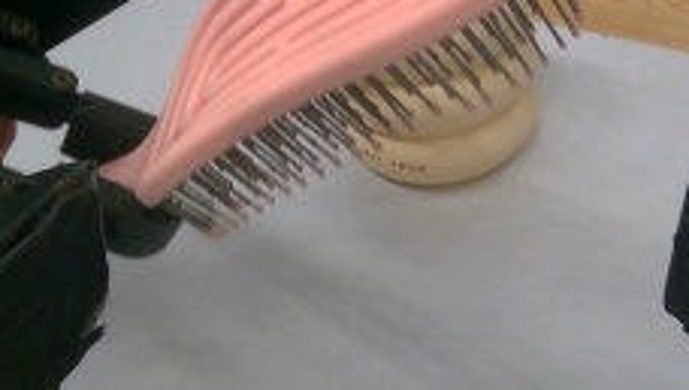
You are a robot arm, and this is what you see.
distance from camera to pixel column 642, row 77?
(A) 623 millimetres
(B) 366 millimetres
B
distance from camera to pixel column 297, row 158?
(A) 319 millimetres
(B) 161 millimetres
B
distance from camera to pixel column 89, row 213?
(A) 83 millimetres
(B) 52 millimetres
A
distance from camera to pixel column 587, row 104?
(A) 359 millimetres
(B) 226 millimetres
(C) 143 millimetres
A
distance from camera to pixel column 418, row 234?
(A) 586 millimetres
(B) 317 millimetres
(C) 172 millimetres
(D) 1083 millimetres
B
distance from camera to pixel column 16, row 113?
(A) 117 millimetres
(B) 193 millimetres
B
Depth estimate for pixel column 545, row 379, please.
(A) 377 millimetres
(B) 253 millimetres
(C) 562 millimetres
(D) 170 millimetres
B
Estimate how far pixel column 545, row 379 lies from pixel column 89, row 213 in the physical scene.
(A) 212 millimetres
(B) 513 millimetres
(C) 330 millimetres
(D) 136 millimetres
A
